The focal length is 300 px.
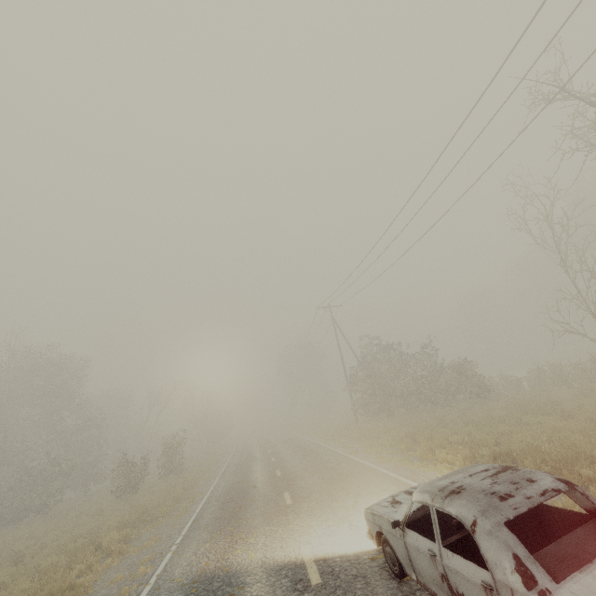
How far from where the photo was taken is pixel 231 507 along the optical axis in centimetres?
1130

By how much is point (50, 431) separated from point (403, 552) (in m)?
31.7

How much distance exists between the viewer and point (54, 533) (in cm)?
1441

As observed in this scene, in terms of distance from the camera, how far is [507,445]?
914 centimetres

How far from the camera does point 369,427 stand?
2314 centimetres

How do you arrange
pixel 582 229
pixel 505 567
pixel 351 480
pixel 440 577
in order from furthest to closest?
pixel 582 229, pixel 351 480, pixel 440 577, pixel 505 567

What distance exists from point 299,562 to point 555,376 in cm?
2165

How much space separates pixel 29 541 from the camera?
47.2 ft

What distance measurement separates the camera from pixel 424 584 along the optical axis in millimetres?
3945

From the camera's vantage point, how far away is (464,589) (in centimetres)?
323

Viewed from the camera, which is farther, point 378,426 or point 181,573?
point 378,426

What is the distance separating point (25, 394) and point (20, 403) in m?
3.55

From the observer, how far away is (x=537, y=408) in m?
13.7

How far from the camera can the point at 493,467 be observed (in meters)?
4.04

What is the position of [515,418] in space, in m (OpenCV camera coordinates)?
(9.75, 5.41, 13.37)

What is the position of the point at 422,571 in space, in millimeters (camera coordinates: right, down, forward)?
(1635, 3594, 3918)

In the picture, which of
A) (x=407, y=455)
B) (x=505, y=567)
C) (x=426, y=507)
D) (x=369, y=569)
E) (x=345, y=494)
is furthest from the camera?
(x=407, y=455)

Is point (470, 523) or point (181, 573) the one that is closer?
point (470, 523)

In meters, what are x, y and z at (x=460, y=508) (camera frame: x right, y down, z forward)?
(1.82, 2.37, 3.34)

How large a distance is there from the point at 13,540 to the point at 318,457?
16749 mm

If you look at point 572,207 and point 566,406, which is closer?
point 566,406
